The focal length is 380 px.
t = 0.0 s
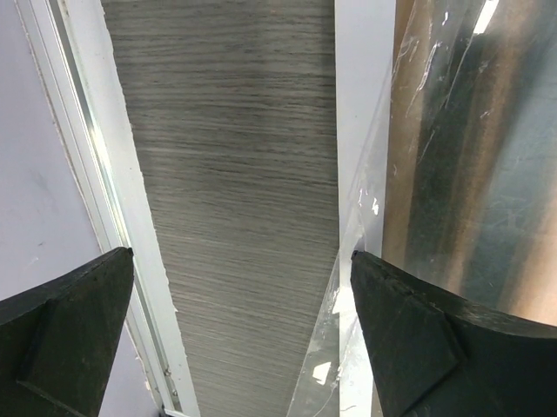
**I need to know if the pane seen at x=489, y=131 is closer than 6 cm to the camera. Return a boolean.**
False

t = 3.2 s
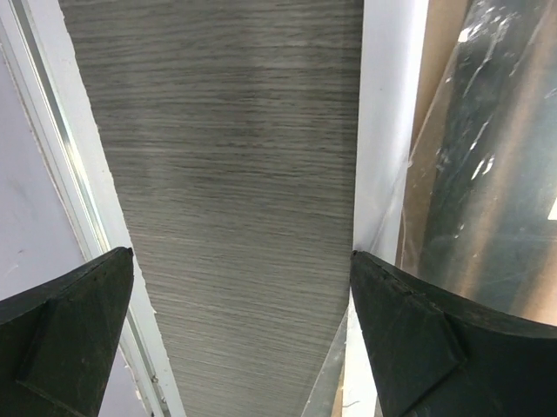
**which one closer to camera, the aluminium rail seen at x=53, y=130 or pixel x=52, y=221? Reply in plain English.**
Of the aluminium rail seen at x=53, y=130 and pixel x=52, y=221, the one in front from the camera's view is the aluminium rail seen at x=53, y=130.

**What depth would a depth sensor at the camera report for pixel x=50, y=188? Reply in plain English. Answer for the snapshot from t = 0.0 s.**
The image puts pixel x=50, y=188 at a depth of 22.7 cm.

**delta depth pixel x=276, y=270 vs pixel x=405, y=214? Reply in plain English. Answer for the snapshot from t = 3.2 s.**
The depth of pixel x=276, y=270 minus the depth of pixel x=405, y=214 comes out to 3.3 cm.

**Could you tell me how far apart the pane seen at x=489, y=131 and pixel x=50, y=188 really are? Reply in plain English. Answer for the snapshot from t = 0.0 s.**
From the pane seen at x=489, y=131 to pixel x=50, y=188 it is 23.5 cm.

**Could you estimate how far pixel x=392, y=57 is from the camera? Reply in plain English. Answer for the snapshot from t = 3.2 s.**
Pixel x=392, y=57 is at a depth of 11.2 cm.

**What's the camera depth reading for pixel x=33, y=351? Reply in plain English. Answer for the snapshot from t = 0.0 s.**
The distance from the camera to pixel x=33, y=351 is 7.6 cm.

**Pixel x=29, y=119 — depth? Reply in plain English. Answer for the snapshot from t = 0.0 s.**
The camera's distance to pixel x=29, y=119 comes out to 20.5 cm.

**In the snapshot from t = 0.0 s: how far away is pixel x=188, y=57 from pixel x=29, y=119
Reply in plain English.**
Pixel x=188, y=57 lies at a distance from pixel x=29, y=119 of about 13.5 cm.

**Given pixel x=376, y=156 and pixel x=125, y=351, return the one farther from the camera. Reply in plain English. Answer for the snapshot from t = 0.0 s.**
Between pixel x=376, y=156 and pixel x=125, y=351, the greater distance from the camera belongs to pixel x=125, y=351.

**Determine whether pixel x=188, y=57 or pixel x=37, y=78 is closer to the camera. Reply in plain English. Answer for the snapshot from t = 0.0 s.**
Comparing how far pixel x=188, y=57 and pixel x=37, y=78 are from the camera, the nearer is pixel x=188, y=57.

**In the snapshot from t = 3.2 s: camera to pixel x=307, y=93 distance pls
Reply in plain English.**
Relative to the camera, pixel x=307, y=93 sits at a depth of 12.6 cm.

